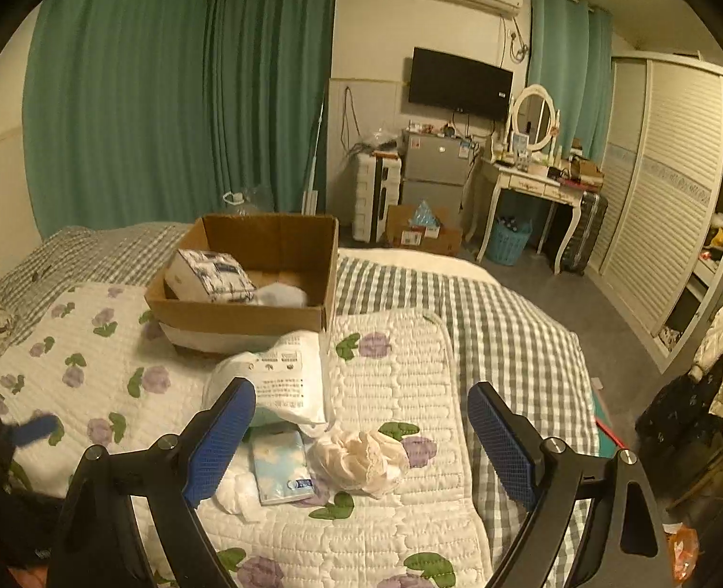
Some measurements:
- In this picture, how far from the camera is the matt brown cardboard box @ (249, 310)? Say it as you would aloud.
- Eleven inches
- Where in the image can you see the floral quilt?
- (391, 530)
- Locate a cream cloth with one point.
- (361, 461)
